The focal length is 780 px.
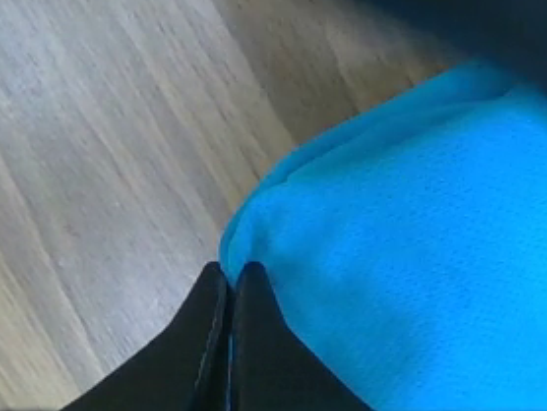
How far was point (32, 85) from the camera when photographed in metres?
0.201

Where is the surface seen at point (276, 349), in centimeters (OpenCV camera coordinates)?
(0.0, 1.9, 10.2)

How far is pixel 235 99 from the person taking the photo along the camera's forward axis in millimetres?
200

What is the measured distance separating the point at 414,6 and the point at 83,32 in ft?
0.478

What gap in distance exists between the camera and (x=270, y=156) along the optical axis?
203mm

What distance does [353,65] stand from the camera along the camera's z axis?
197 mm

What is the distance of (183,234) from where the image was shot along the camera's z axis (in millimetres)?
208

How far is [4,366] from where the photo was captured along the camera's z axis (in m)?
0.219

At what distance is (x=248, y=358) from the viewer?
98 mm

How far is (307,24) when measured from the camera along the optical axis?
195 millimetres

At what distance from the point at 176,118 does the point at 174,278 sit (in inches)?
1.70

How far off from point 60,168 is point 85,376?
0.195ft

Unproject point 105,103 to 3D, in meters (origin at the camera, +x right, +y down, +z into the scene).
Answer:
(-0.044, -0.027, 0.201)

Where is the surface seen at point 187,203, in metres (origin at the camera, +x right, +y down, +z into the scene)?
(-0.023, -0.001, 0.206)

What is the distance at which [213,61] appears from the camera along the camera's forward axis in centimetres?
19.8

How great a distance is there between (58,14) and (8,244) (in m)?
0.063
